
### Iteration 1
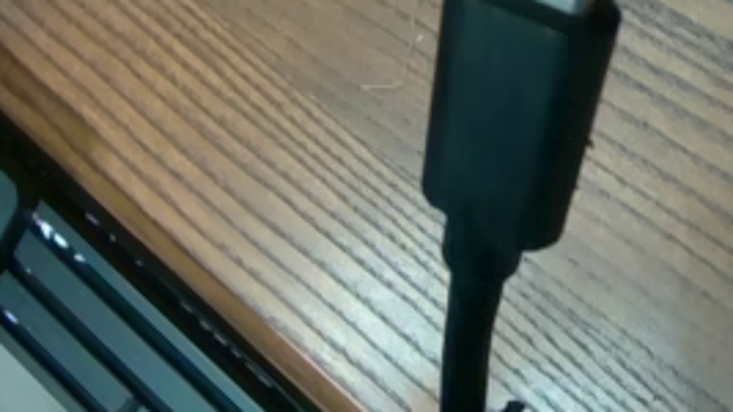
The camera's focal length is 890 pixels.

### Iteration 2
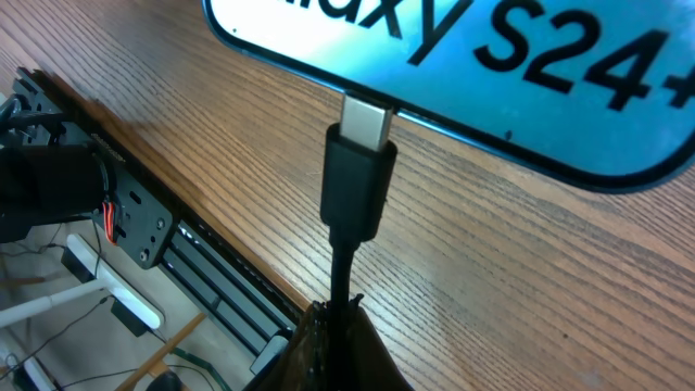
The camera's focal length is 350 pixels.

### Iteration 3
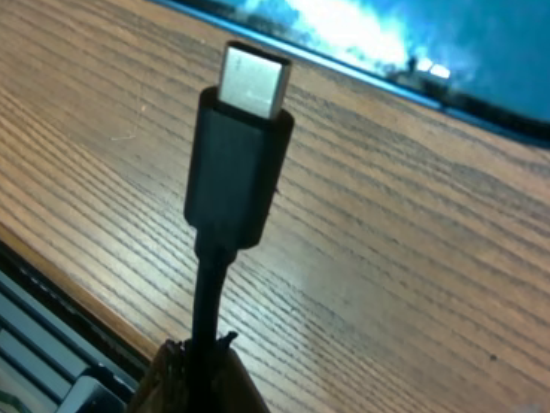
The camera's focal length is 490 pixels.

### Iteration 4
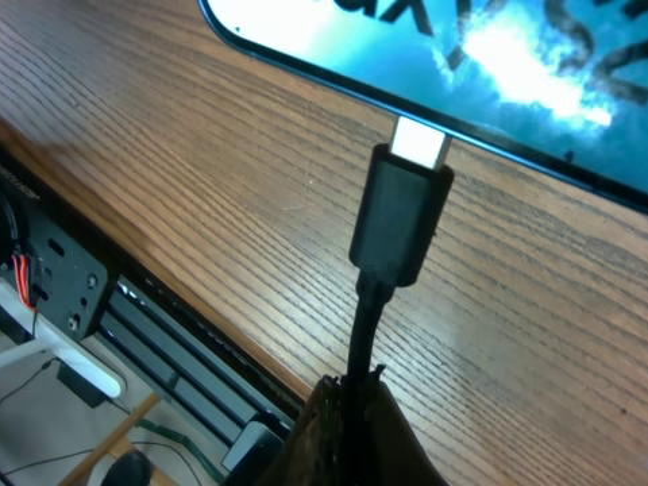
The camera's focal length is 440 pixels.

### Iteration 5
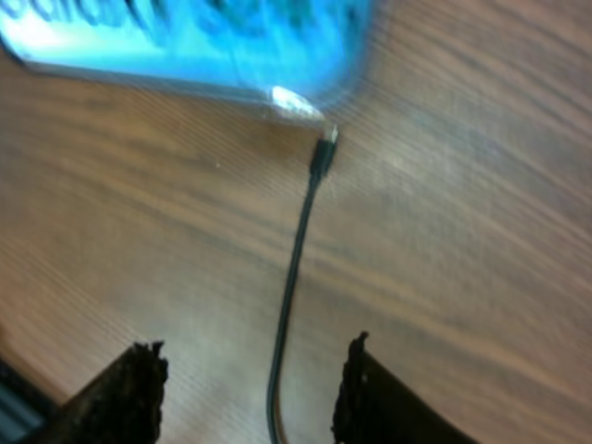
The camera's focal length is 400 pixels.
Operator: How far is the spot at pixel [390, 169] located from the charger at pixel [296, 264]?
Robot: ~7.7cm
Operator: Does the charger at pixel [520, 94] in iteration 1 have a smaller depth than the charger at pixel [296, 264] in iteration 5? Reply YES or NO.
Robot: YES
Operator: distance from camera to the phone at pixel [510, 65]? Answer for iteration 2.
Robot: ~4.4cm
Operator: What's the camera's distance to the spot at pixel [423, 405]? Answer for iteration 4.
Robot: ~25.3cm
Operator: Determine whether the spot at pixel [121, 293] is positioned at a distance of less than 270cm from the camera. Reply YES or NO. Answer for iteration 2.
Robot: YES
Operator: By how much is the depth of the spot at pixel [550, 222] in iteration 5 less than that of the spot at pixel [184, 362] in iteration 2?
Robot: 116.9cm
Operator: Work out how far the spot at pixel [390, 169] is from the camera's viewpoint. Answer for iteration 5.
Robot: ~23.4cm
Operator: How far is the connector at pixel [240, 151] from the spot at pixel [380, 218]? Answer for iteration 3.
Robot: ~16.0cm
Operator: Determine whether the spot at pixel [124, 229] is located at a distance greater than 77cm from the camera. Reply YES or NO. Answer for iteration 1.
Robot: NO
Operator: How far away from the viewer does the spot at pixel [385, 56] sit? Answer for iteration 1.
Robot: ~27.2cm
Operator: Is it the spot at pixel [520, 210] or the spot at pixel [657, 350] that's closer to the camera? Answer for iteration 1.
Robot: the spot at pixel [520, 210]
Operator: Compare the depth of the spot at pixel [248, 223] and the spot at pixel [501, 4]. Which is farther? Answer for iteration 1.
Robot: the spot at pixel [248, 223]
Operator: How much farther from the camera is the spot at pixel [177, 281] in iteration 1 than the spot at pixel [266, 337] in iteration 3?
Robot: 6.5cm
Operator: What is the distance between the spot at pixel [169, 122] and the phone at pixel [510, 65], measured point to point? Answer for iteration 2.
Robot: ~33.5cm
